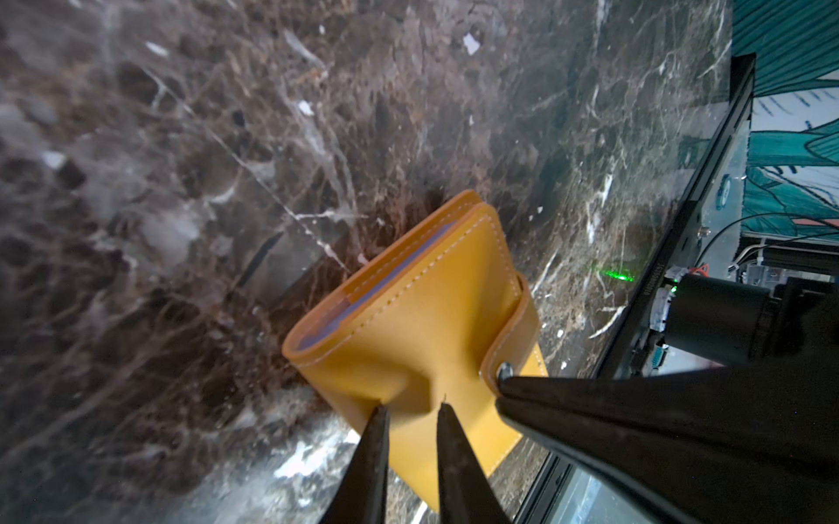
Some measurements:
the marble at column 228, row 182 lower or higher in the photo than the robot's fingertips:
higher
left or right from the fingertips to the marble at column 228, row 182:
left
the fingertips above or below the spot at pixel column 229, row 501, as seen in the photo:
above
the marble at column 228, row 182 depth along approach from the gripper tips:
0.011 m
